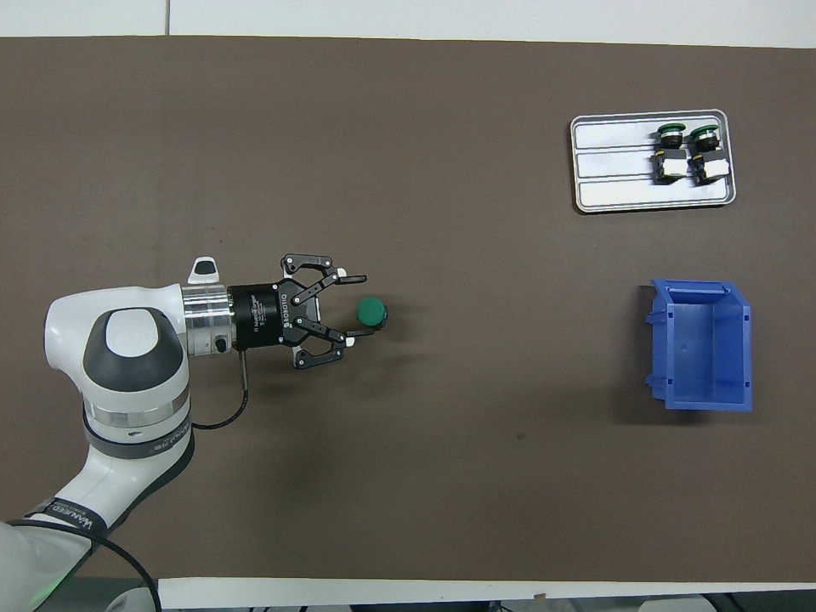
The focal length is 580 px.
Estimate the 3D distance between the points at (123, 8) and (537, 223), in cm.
71.0
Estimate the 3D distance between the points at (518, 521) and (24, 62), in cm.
100.3
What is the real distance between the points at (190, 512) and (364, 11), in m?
0.782
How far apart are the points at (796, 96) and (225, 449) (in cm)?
100.1
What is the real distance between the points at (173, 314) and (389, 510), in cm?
41.7
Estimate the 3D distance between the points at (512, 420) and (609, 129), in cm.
45.7
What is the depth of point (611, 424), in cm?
84.2
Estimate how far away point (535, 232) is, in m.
0.864
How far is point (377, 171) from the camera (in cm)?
87.4
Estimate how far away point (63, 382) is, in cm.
84.0
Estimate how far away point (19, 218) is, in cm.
85.8
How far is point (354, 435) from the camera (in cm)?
83.8
